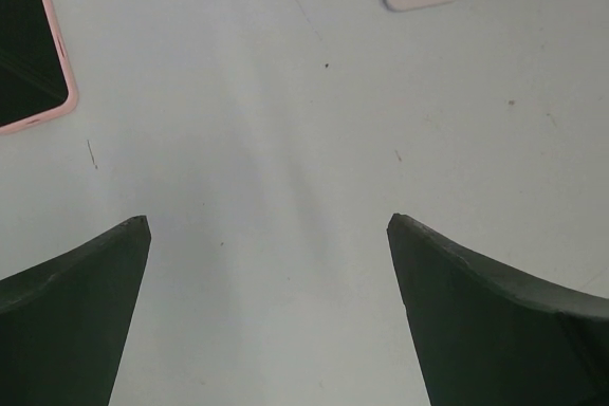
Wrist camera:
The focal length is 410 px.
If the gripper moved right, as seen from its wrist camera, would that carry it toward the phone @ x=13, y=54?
No
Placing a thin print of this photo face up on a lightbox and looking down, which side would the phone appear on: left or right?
Left
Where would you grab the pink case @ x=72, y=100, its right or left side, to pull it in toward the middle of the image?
Right
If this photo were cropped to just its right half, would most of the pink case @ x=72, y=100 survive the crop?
No
